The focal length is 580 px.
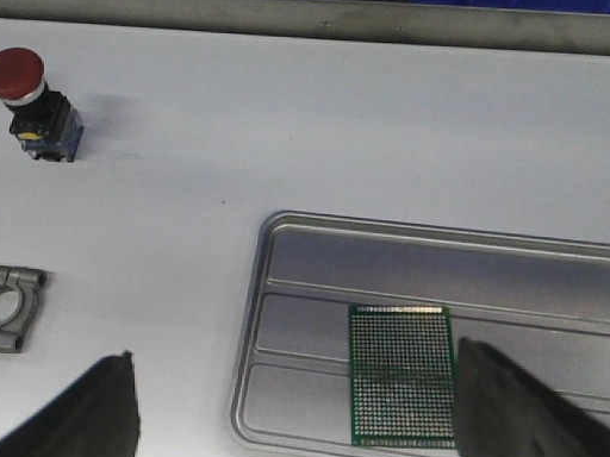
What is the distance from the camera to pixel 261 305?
34.7cm

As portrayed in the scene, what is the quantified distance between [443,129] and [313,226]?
0.385 feet

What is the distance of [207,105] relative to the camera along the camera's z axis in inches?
16.60

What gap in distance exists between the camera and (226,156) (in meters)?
0.40

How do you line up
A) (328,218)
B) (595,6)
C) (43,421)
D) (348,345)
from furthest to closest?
(595,6), (328,218), (348,345), (43,421)

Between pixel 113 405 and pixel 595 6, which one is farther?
pixel 595 6

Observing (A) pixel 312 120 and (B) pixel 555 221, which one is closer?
(B) pixel 555 221

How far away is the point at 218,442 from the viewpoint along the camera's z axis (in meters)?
0.31

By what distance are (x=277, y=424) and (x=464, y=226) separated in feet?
0.55

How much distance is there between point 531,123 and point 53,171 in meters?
0.33

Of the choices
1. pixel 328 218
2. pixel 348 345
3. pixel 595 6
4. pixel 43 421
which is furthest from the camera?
pixel 595 6

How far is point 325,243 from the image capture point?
14.38 inches

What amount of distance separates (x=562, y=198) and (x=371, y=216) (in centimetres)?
12.2

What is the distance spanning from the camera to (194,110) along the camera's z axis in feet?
1.38

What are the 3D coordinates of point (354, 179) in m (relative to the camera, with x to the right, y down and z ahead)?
(0.033, -0.033, 0.389)

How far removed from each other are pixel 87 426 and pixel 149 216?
11.86 inches

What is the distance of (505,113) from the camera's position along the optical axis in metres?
0.41

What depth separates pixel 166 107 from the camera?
16.60 inches

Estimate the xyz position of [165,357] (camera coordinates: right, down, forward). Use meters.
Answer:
(-0.081, 0.075, 0.337)

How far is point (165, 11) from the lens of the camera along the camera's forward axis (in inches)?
17.50

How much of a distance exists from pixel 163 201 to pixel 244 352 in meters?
0.12

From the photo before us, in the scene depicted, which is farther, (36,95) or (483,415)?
(36,95)

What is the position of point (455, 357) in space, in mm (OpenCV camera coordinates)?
(84, 72, 329)
